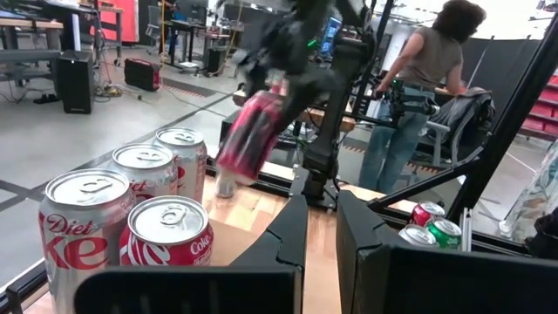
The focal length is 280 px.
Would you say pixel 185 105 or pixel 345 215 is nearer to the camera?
pixel 345 215

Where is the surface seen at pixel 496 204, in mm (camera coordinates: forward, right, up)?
(2943, 2273, -476)

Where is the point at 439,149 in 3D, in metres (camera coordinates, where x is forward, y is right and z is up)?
(2.575, 1.459, 0.089)

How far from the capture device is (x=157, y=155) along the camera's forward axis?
11.23 inches

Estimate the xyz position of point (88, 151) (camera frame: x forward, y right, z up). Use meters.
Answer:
(2.348, -1.612, 0.067)

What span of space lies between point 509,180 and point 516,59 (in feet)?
4.866

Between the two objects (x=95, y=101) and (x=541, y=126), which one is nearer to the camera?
(x=95, y=101)

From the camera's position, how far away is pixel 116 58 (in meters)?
4.545

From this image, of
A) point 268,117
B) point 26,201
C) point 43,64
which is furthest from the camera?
point 43,64

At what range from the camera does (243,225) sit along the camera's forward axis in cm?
63.2

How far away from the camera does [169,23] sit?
16.044 ft

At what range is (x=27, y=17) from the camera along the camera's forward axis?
8.982ft

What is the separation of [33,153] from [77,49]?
1865 mm

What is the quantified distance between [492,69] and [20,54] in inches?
199.34

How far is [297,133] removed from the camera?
282.1 cm

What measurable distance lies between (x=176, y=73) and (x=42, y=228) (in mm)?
5459

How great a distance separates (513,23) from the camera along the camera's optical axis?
330.4 cm

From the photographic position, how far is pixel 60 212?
0.644 ft

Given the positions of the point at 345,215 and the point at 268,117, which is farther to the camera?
the point at 268,117

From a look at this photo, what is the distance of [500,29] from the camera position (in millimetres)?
3384

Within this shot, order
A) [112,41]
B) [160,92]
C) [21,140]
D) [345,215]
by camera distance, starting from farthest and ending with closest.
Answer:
1. [112,41]
2. [160,92]
3. [21,140]
4. [345,215]

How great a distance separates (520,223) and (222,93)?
13.628 ft

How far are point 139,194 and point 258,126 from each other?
6.85 inches
